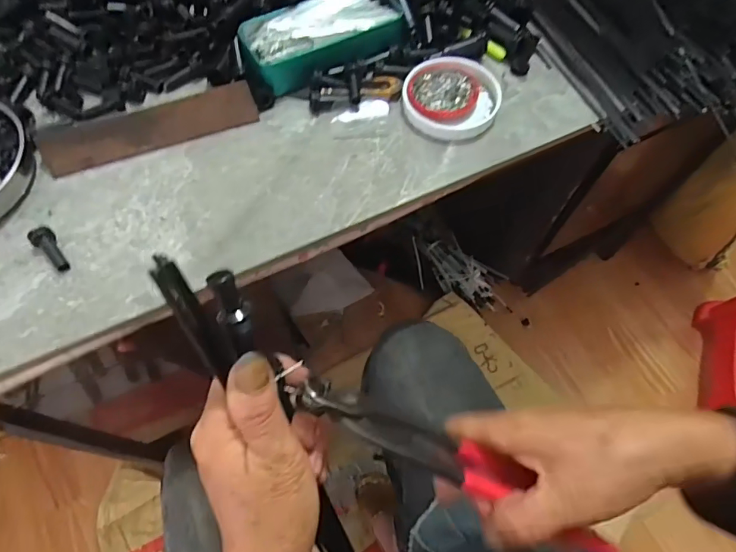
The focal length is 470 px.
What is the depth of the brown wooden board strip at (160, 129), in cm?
41.6
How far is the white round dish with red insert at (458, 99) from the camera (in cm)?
44.4
